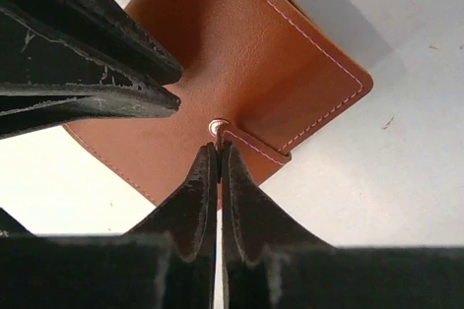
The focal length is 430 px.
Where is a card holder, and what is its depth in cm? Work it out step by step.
Location: (271, 81)
Opposite edges: (126, 7), (281, 167)
Span in pixels = sqrt((281 - 126)^2 + (167 - 7)^2) = 223 px
True span ≈ 8.0 cm
Distance = focal length * true span / span in pixels = 430 * 8.0 / 223 = 15.4 cm
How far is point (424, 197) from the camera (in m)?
0.176
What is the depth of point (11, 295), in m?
0.030
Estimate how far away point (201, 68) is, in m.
0.147
